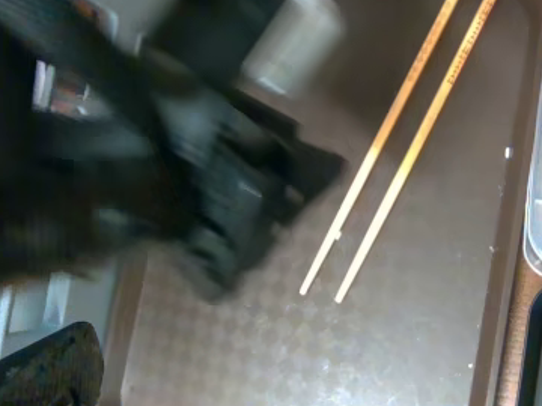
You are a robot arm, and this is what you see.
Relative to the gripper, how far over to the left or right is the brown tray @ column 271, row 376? 4.7 cm to the left.
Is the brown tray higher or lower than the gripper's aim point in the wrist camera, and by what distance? 19.5 cm down.
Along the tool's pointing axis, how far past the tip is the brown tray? 18.8 cm.
